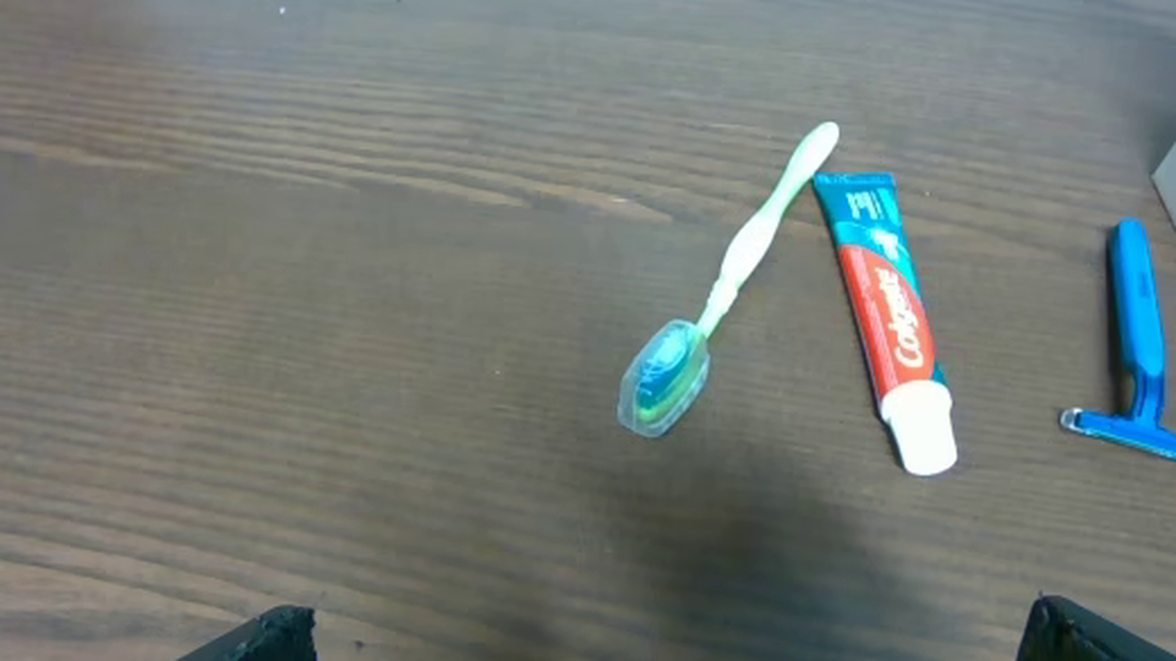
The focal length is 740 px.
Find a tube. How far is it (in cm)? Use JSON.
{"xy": [858, 202], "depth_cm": 29.6}
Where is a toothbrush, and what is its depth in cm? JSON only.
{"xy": [666, 376], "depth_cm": 23.4}
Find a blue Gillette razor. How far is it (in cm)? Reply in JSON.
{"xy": [1134, 428], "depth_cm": 23.4}
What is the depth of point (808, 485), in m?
0.23
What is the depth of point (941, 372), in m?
0.24
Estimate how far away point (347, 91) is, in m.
0.35
